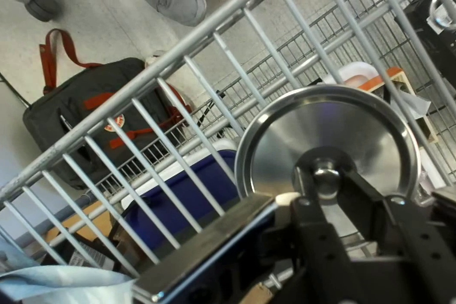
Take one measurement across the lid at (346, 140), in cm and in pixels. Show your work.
Actual size: about 10.3 cm
Endpoints: (240, 140), (415, 140)
Size in the image = 415 - 240 = 175 px
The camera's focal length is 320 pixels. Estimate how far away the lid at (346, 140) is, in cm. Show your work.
Distance = focal length * actual size / size in the image = 320 * 10.3 / 175 = 18.8 cm
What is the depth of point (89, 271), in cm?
20.6
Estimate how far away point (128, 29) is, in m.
0.879
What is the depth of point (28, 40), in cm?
91.3
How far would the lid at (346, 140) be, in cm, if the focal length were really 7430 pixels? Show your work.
Distance = focal length * actual size / size in the image = 7430 * 10.3 / 175 = 437.3 cm
